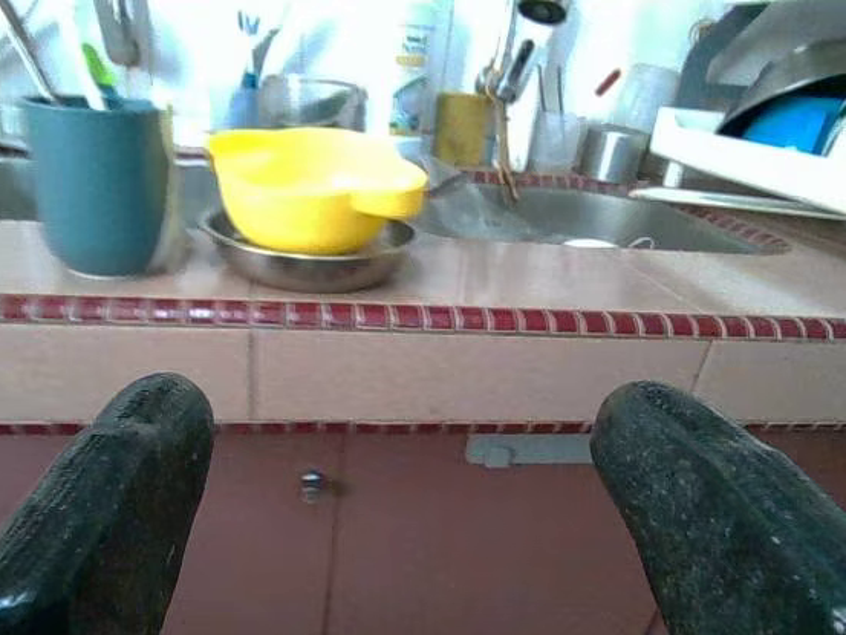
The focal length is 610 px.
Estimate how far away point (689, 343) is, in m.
0.38
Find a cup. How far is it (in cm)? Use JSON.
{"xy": [106, 176], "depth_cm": 32.5}
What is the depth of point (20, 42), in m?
0.34
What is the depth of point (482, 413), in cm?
38.7
